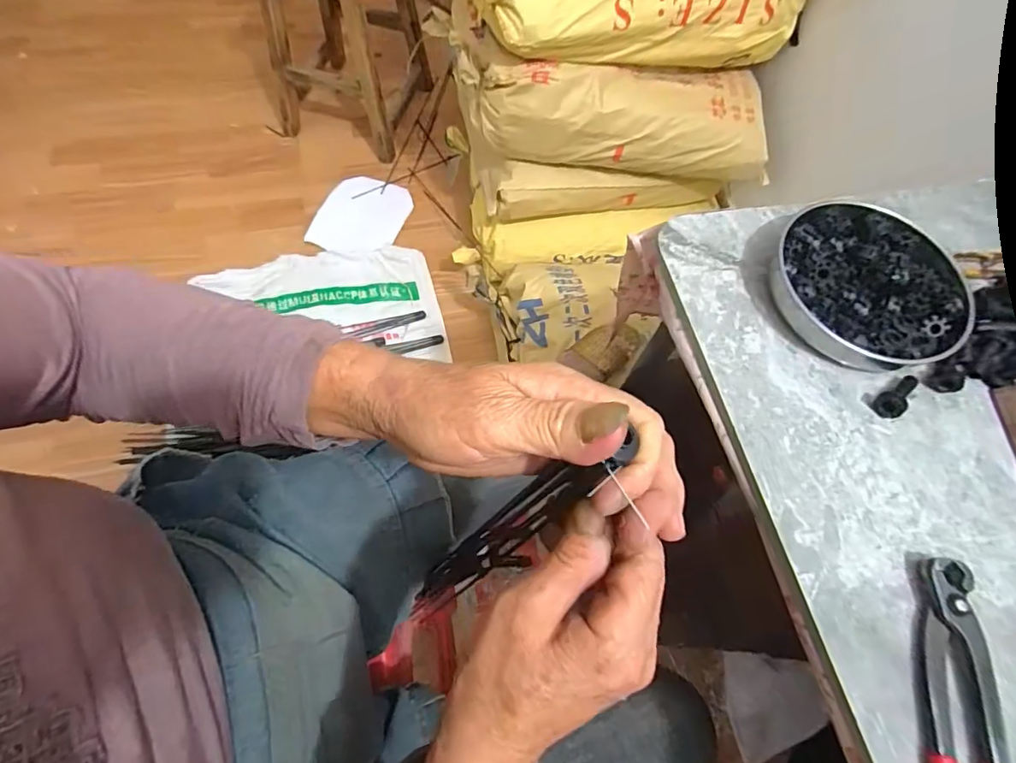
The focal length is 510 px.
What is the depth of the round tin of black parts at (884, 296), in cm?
38.0
